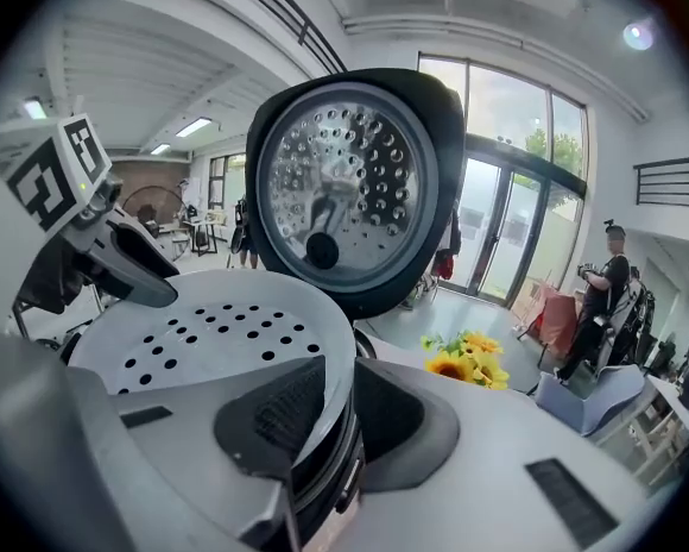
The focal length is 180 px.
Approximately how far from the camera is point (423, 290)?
2643 millimetres

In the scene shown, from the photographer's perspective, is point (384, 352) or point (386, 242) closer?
point (386, 242)

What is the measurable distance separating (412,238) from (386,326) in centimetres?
186.5

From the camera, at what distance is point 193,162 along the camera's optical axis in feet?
14.120

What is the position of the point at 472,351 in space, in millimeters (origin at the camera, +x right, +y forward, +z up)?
(223, 264, -133)

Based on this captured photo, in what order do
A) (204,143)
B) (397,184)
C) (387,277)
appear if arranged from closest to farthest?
(397,184) < (387,277) < (204,143)

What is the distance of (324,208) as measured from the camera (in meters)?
0.196

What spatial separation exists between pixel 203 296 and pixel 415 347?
5.981 feet

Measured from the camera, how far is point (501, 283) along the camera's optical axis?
8.909 ft

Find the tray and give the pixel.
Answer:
(201,328)

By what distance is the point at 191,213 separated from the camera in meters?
3.613

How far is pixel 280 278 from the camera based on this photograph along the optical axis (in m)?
0.189

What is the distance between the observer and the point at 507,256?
2552 millimetres

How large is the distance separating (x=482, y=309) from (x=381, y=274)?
3.349 metres

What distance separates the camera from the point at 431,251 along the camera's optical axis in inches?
5.86

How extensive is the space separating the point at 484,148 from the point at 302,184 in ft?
12.003

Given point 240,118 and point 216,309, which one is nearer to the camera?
point 216,309

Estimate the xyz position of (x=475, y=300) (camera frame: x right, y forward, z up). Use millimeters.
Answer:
(2417, 2873, -458)
